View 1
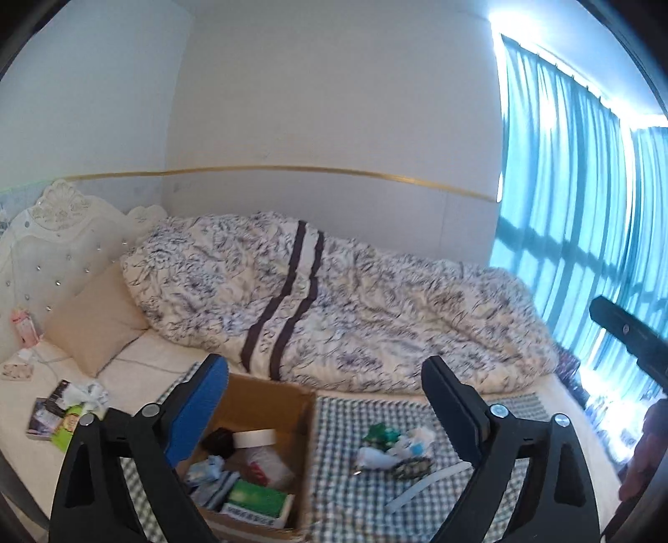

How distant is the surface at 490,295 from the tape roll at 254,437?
approx 33.9 inches

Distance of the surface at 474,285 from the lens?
I'd estimate 32.7 inches.

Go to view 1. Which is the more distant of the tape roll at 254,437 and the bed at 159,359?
The bed is farther.

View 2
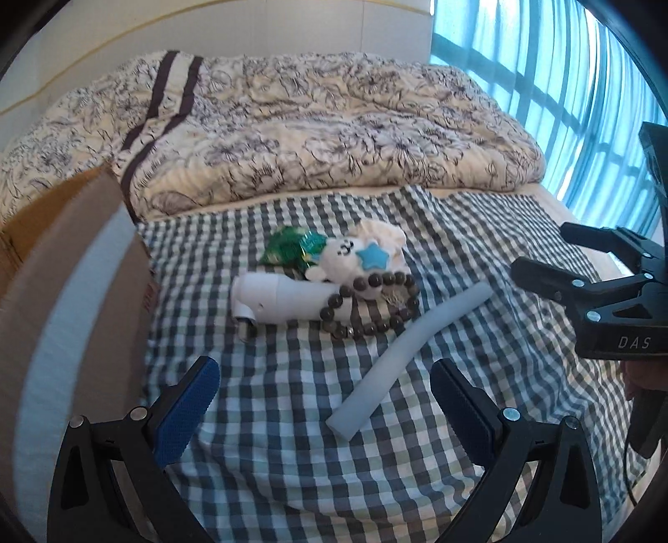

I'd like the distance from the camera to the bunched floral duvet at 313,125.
14.7 inches, roughly.

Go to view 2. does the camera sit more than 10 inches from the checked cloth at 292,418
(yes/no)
No.

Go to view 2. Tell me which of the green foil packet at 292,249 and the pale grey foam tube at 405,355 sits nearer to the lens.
The pale grey foam tube, by the look of it.

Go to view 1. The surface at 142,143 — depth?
It's 42.8 inches away.

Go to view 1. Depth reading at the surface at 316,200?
It's about 50.0 inches away.

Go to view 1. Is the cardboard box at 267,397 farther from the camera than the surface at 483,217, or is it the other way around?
Looks like the surface at 483,217.

